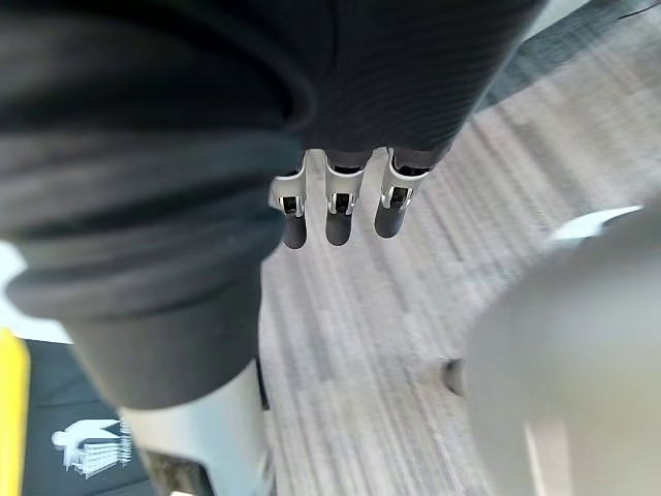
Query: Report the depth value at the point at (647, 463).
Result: 3.8 in.
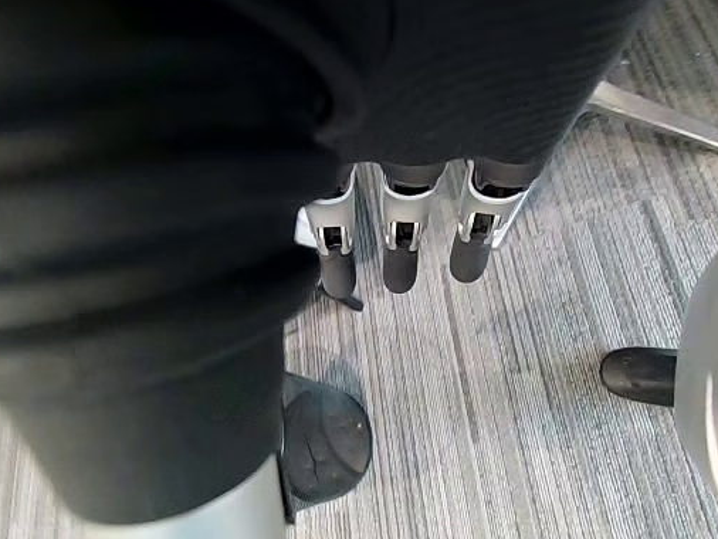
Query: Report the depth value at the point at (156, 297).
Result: 2.1 in.
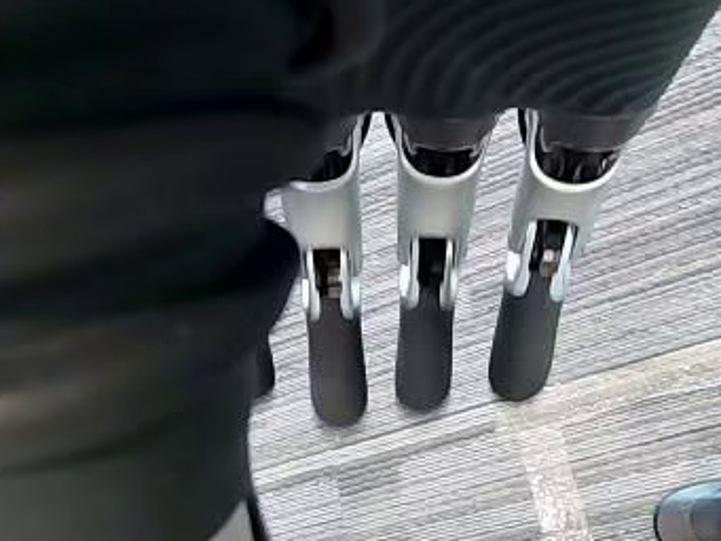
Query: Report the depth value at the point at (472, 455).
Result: 22.6 in.
